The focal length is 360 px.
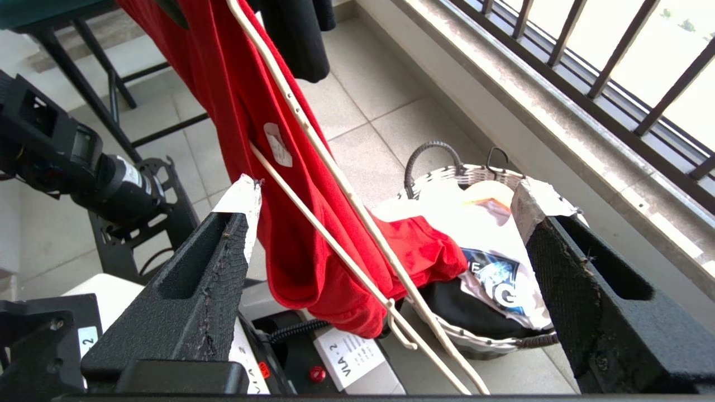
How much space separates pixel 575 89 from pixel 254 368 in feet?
2.852

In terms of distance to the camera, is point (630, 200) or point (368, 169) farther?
point (368, 169)

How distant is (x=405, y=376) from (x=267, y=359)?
0.489m

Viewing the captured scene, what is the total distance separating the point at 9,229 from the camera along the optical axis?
116.1 centimetres

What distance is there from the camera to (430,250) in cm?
60.6

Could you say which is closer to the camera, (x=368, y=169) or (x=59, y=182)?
(x=59, y=182)

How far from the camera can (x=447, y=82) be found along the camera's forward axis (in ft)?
3.834

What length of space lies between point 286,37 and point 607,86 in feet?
2.355

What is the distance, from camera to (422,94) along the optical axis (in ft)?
4.364

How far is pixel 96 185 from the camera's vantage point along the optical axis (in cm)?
48.3

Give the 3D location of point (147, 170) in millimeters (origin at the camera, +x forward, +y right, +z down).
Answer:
(590, -349, -51)

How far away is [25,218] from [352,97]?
1.217m

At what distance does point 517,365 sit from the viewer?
0.851 m

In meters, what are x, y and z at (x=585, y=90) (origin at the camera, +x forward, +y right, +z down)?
(0.817, 0.515, -0.253)

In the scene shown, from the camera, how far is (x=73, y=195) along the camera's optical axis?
1.569 ft

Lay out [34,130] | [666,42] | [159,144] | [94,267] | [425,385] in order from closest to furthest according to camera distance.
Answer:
[34,130] → [666,42] → [425,385] → [94,267] → [159,144]

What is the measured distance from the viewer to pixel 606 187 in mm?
766
